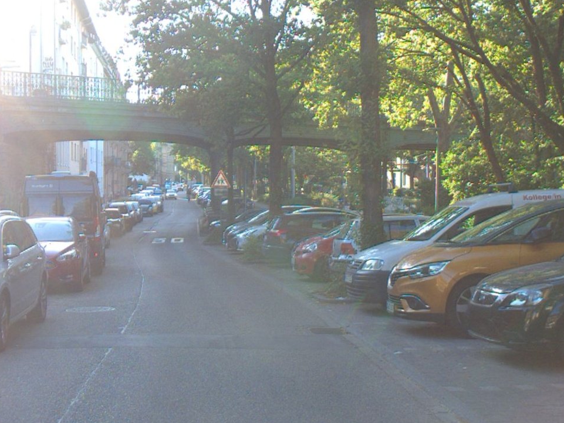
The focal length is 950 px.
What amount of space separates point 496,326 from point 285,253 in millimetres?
17112

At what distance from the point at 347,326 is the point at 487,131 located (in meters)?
25.5

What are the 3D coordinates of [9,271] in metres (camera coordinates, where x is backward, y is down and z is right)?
(-10.67, 0.66, -3.11)

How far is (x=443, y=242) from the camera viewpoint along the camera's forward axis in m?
12.3

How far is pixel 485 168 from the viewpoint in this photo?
40.7 m

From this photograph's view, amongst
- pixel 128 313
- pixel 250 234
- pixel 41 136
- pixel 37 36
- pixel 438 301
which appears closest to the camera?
pixel 438 301

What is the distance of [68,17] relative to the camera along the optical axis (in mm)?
72489

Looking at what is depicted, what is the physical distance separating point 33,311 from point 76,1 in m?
68.6

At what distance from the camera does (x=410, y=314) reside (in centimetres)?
1181

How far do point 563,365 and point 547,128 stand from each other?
66.4ft

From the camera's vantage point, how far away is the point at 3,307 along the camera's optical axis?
10.3m

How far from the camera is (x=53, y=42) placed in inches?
2381

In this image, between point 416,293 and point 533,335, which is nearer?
point 533,335

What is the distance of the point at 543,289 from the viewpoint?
9310 millimetres

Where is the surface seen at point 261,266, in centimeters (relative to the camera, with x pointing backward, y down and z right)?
(-2748, 151, -61)

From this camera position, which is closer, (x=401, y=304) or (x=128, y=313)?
(x=401, y=304)

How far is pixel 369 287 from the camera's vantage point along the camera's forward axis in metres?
14.4

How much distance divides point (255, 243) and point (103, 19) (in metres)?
7.96

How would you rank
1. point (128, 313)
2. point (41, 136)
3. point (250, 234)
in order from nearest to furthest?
point (128, 313)
point (250, 234)
point (41, 136)

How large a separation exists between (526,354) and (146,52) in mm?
16866

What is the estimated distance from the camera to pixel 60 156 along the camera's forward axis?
66252 mm

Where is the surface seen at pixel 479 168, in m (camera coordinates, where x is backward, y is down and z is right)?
(-40.18, -1.73, 8.24)

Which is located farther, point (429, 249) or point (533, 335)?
point (429, 249)
